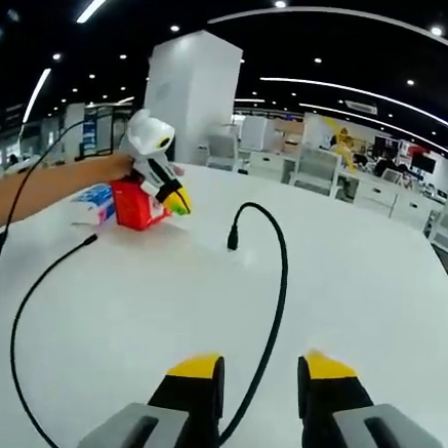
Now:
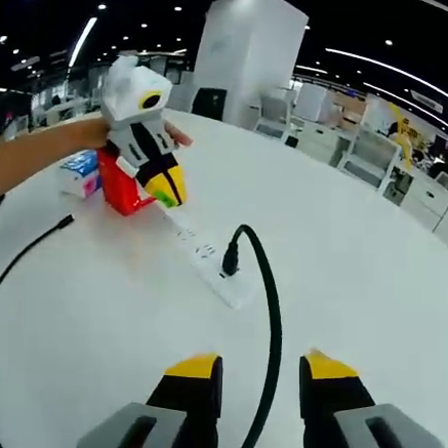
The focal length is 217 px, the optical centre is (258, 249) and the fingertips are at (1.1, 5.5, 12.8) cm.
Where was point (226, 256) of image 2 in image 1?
[230, 236]
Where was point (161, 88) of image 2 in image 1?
[171, 132]
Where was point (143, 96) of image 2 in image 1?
[162, 137]
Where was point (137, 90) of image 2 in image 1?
[159, 132]
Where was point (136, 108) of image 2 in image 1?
[156, 146]
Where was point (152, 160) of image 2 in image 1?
[166, 183]
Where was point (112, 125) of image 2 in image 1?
[137, 158]
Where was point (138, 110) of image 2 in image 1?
[157, 147]
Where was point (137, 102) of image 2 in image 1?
[158, 141]
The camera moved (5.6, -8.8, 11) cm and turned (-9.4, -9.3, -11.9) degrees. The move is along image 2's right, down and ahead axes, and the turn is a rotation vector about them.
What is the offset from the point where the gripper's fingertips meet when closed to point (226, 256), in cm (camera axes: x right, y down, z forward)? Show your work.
In image 1: (230, 236)
Lens distortion: small
Corrected for the turn = (230, 236) rotated by (9.4, 9.3, 11.9) degrees = (272, 198)
Shift in y = 198 - 256 = -58 px
Pixels from centre = 198 - 249 = -51 px
Depth = (focal length * move down - pixels from centre * move ahead) / shift = (217 * (-8.8) - (-51) * 11) / (-58) = (-1909.6 - (-561)) / (-58) = -1348.6 / (-58) = 23.3 cm
Right of the camera = (x - centre x) * depth / focal length = (226 - 258) * 23.3 / 217 = -3.4 cm
Down from the camera = (y - centre y) * depth / focal length = (256 - 249) * 23.3 / 217 = 0.8 cm
Offset = (right, down, depth) - fingertips = (-3.4, 0.8, 23.3) - (1.1, 5.5, 12.8) = (-4.5, -4.7, 10.5) cm
Between the fingers? no
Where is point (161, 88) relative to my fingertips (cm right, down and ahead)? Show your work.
In image 1: (171, 132)
Lens distortion: too large to triangulate
Depth ≈ 16.9 cm
Right of the camera ≈ -10.5 cm
Down from the camera ≈ -17.4 cm
Offset = (right, down, depth) - fingertips = (-10.5, -17.4, 16.9) - (1.1, 5.5, 12.8) = (-11.6, -22.9, 4.1) cm
Between the fingers? no
